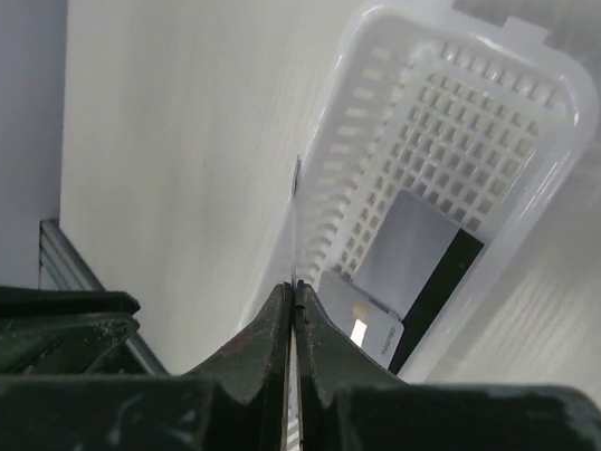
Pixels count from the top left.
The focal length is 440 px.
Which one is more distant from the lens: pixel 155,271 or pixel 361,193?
pixel 155,271
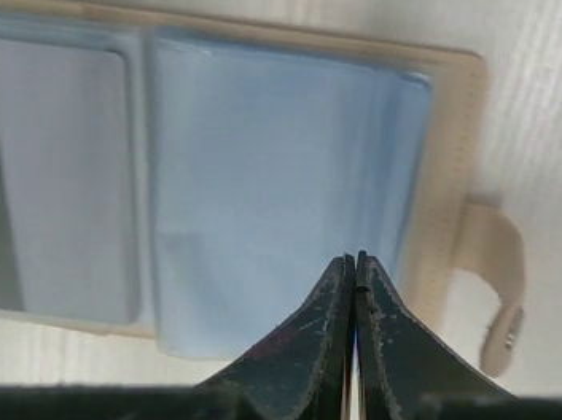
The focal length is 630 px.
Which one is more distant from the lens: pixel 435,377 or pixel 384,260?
pixel 384,260
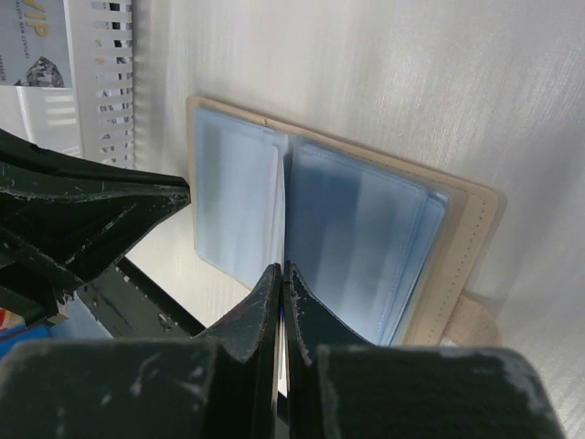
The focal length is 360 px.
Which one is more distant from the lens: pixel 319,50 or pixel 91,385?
pixel 319,50
